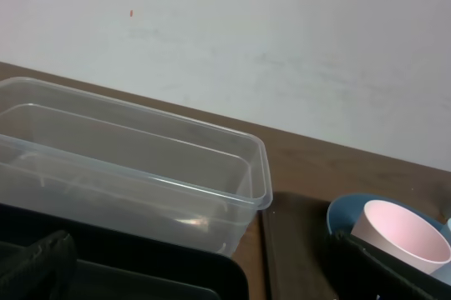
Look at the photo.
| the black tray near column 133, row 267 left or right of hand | left |
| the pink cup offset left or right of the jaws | 0.20 m right |
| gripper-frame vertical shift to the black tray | 0.14 m down |
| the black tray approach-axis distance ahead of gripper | 0.11 m |
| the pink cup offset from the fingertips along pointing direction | 0.15 m |
